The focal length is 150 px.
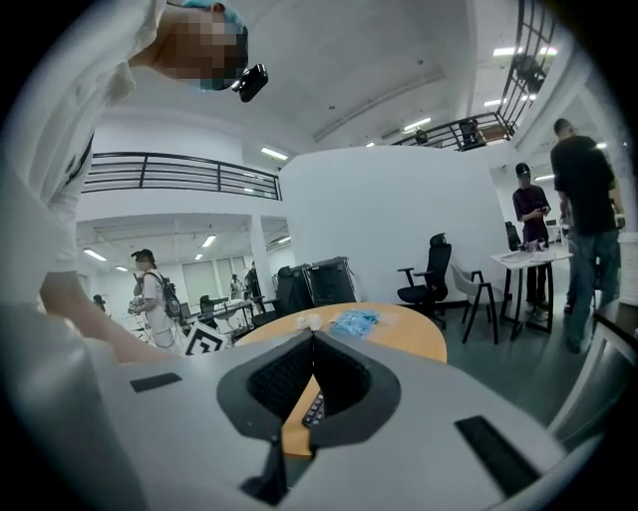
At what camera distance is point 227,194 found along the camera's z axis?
257.3 centimetres

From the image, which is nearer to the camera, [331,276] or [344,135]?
[331,276]

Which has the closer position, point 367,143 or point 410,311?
point 410,311

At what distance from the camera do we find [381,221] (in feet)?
7.34

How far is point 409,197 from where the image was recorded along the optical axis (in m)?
1.95

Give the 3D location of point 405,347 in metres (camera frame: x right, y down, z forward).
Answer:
(0.317, 0.330, 0.449)

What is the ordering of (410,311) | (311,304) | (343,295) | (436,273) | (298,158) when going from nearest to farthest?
1. (410,311)
2. (436,273)
3. (343,295)
4. (311,304)
5. (298,158)

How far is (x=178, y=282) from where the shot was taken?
15.240ft

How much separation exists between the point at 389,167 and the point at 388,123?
5.00m

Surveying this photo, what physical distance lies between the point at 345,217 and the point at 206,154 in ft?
10.91

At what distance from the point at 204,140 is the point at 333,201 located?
3350 mm

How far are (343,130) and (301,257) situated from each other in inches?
218.26

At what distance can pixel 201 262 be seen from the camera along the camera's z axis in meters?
5.46

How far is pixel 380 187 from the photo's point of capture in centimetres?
218.3

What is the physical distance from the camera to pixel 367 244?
2.41 metres

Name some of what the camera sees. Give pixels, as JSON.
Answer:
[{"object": "calculator", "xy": [313, 409]}]

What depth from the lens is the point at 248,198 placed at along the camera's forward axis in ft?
9.51

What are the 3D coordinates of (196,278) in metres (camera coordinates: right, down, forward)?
(-4.956, 0.925, 5.198)
